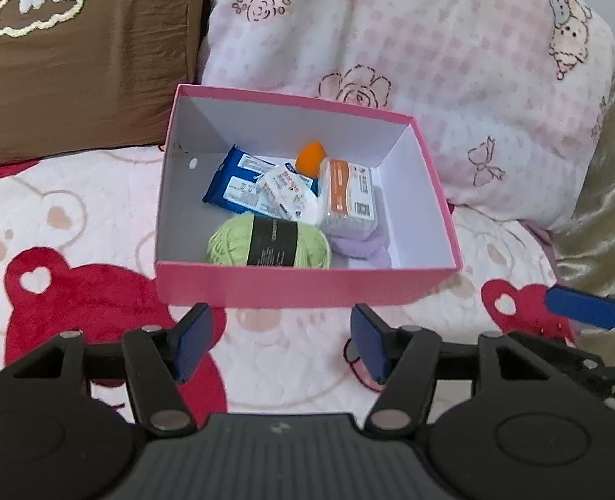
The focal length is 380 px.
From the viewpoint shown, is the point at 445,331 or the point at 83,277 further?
the point at 445,331

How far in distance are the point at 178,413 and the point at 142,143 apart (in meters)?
0.42

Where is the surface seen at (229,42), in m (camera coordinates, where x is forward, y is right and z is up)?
(0.382, -0.087, 0.241)

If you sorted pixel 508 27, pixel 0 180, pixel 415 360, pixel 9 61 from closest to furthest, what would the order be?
pixel 415 360
pixel 9 61
pixel 0 180
pixel 508 27

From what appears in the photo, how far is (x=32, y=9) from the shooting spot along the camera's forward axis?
268 millimetres

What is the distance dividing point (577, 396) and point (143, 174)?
1.452 feet

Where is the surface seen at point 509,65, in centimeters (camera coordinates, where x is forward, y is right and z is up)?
(39.7, 27.1, 23.3)

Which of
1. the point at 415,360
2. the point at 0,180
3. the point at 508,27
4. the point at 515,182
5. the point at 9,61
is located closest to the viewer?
the point at 415,360

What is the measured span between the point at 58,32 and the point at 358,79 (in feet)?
1.17

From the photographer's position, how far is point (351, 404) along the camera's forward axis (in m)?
0.36

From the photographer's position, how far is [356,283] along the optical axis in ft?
1.11

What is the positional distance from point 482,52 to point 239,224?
0.36 m

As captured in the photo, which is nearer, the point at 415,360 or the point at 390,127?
the point at 415,360

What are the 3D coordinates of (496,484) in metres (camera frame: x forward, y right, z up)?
(0.045, 0.030, -0.037)

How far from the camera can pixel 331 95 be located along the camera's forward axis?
425 mm

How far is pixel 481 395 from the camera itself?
0.07 m

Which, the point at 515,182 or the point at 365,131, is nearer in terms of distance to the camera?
the point at 365,131

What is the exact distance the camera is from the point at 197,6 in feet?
1.17

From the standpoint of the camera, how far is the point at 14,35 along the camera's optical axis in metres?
0.27

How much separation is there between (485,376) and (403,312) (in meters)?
0.36

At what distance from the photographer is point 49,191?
1.169 ft

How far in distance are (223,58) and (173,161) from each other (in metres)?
0.14

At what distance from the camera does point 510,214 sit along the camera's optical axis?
1.733 feet
